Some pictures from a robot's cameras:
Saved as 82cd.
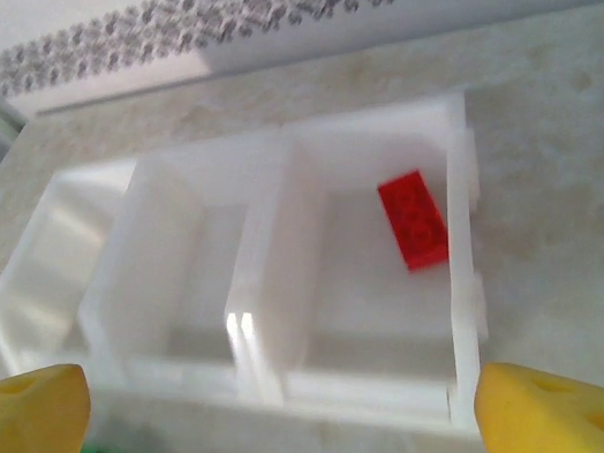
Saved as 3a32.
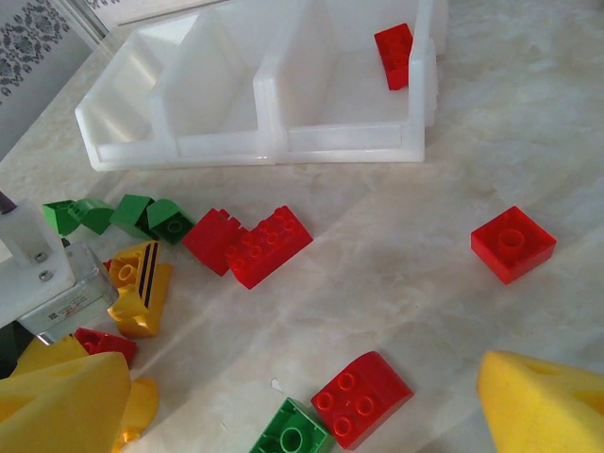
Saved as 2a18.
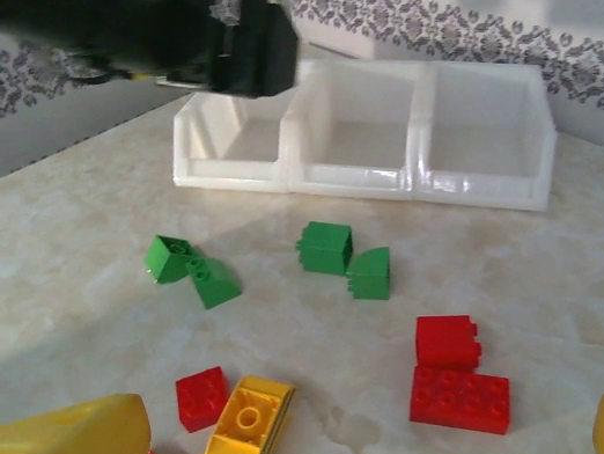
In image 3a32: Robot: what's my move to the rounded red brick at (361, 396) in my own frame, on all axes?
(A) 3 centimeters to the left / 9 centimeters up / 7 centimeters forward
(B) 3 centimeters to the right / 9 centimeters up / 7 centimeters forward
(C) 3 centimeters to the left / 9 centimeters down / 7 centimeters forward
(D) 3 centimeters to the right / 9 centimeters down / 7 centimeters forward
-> D
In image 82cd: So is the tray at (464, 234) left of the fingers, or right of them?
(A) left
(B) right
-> B
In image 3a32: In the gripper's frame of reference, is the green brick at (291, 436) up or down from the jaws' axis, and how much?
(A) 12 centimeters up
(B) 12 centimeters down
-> B
